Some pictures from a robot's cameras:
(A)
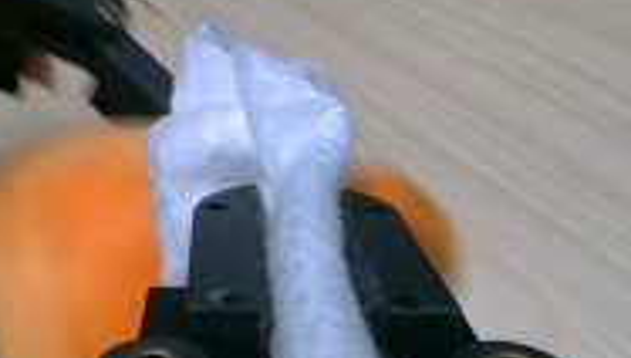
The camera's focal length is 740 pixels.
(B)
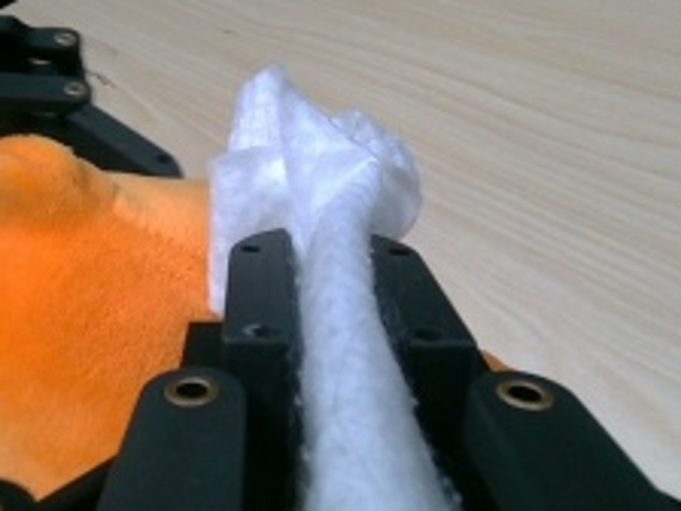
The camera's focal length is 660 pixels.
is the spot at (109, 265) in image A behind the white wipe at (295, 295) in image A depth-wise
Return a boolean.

true

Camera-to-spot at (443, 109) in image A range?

Close to 32.9 cm.

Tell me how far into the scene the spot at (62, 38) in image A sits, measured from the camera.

Depth: 17.8 cm.

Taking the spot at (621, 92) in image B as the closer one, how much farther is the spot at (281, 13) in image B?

Roughly 10.8 cm.

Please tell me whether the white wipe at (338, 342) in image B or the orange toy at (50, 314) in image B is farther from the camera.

My answer is the orange toy.

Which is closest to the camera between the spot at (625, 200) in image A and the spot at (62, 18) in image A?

Going with the spot at (62, 18) in image A.

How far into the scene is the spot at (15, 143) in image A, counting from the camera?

Approximately 32.7 cm.

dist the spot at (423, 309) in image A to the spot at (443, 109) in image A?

Estimated: 25.7 cm.

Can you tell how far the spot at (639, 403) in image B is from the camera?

Around 21.5 cm.

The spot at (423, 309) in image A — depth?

It's about 7.9 cm away.

